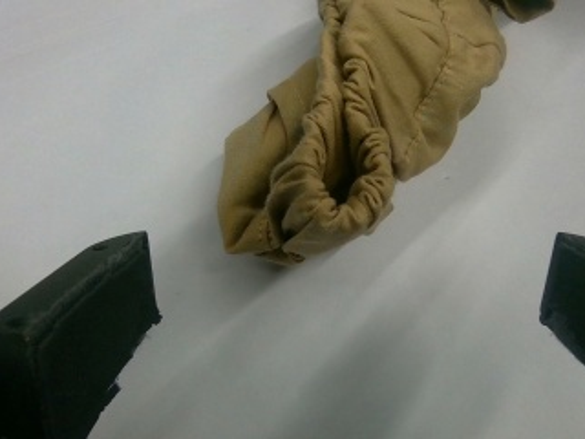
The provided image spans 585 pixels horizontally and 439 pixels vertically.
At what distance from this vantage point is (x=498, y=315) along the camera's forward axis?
0.138 meters

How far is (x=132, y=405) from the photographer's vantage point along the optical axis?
11.5 cm

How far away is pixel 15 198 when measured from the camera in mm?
146

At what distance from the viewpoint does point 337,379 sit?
123mm

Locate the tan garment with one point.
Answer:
(355, 138)

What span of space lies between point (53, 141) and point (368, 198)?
0.434ft

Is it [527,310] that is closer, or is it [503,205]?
[527,310]

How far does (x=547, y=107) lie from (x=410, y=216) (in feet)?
0.369

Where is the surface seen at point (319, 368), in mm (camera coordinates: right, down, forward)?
(9, 47, 124)

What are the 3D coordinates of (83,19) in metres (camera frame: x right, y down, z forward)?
(-0.103, -0.099, 0.201)

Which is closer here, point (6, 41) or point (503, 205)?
point (503, 205)

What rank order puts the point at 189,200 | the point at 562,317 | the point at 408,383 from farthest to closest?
the point at 189,200
the point at 408,383
the point at 562,317

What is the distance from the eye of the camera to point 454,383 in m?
0.125

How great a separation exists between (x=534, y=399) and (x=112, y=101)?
0.197m

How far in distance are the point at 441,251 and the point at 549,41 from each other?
6.92 inches

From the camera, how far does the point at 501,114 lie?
0.194 meters

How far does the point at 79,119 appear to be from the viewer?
0.549 feet

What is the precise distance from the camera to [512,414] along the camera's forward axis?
0.398 feet
